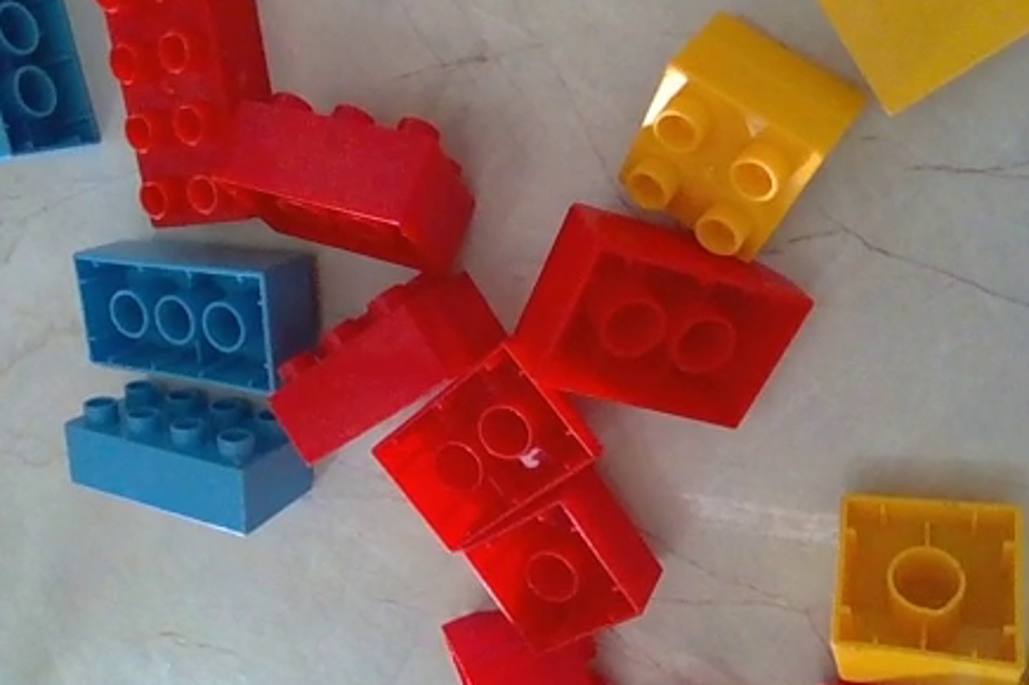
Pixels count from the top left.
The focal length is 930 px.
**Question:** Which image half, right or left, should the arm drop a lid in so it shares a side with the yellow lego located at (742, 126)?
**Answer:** right

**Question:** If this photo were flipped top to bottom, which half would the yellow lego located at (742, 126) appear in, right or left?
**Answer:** right

